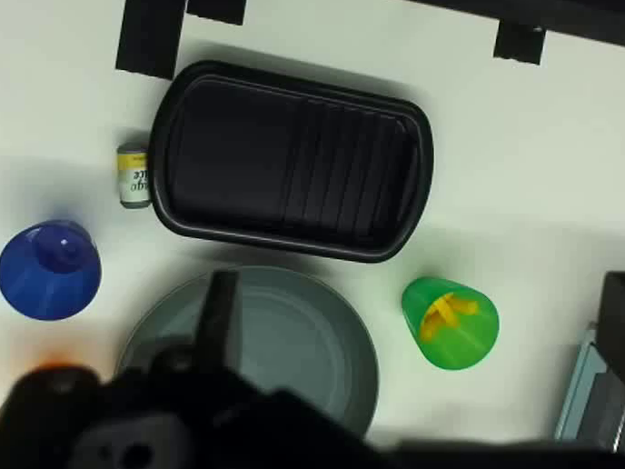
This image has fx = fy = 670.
Q: Hey, which is nearer the camera, the spot at pixel (50, 424) or the fries at (447, 314)?
A: the spot at pixel (50, 424)
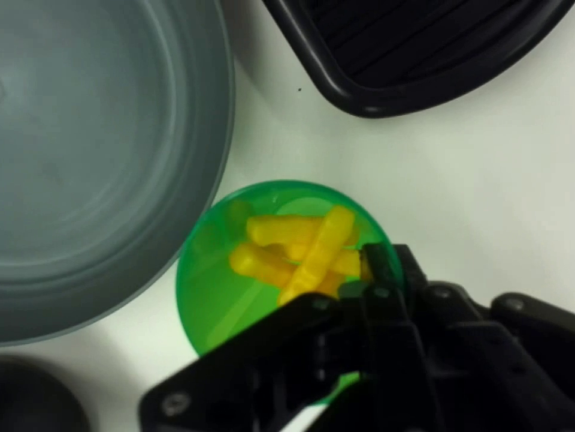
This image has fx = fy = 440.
Q: Hey, which is nearer the camera, the green cup at (212, 288) or the spot at pixel (299, 71)?
A: the green cup at (212, 288)
